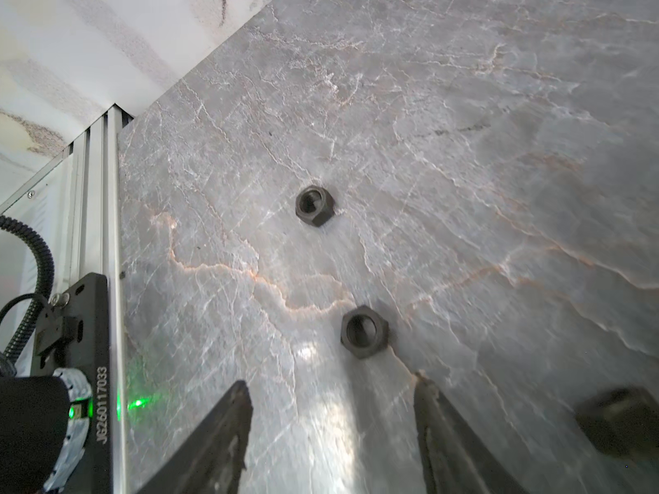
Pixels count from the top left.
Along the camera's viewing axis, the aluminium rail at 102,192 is 0.28 m out.
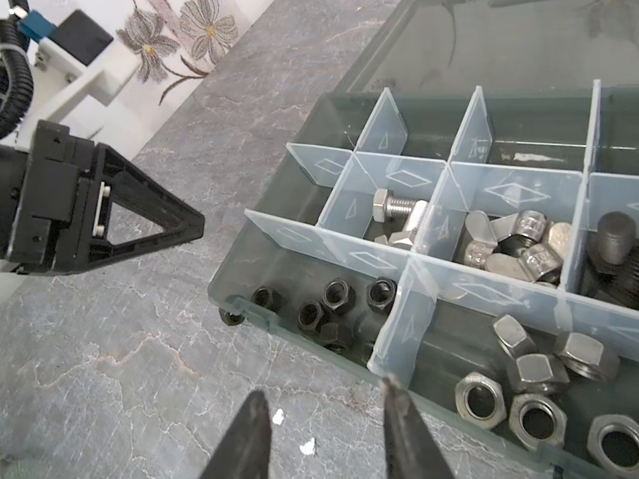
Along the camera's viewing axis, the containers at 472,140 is 0.26 m out.
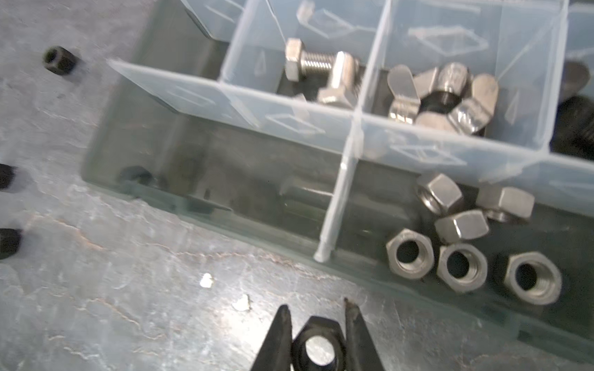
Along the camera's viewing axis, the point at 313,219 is 0.15 m out.
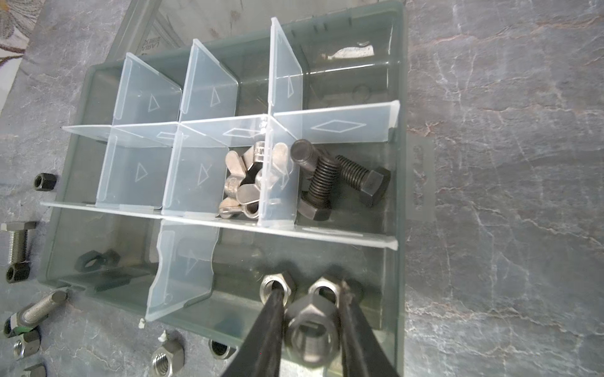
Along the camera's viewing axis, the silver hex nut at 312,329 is 0.09 m out.
